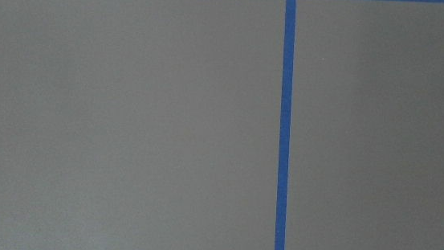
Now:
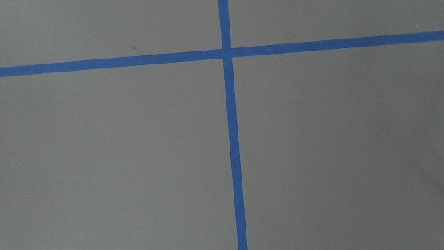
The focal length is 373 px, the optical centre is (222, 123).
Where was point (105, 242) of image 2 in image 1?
[138, 175]
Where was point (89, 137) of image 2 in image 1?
[133, 63]
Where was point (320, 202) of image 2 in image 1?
[368, 163]
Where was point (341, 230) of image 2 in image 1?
[385, 194]
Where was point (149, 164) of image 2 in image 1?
[194, 100]
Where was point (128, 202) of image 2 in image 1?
[167, 137]
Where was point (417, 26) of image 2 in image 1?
out of view
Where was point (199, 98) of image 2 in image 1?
[255, 36]
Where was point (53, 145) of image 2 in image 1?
[94, 68]
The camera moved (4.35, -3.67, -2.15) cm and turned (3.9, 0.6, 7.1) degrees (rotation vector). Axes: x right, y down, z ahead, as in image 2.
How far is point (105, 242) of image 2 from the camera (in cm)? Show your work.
In image 1: (138, 175)
Lens distortion: small
Without the rotation = (138, 175) rotated by (-3.9, -0.6, -7.1) degrees = (142, 212)
Disparity in x = 142 - 105 = 37 px
Pixels from centre = 142 - 222 = -80 px
Depth = (focal length * move right - pixels from centre * move ahead) / disparity = (373 * 4.35 - (-80) * (-2.15)) / 37 = (1622.55 - 172) / 37 = 1450.55 / 37 = 39.2 cm
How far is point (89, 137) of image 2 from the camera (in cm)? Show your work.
In image 1: (133, 63)
Lens distortion: small
Without the rotation = (133, 63) rotated by (-3.9, -0.6, -7.1) degrees = (124, 100)
Disparity in y = 100 - 137 = -37 px
Pixels from centre = 100 - 123 = -23 px
Depth = (focal length * move down - pixels from centre * move ahead) / disparity = (373 * (-3.67) - (-23) * (-2.15)) / (-37) = (-1368.91 - 49.45) / (-37) = -1418.36 / (-37) = 38.3 cm
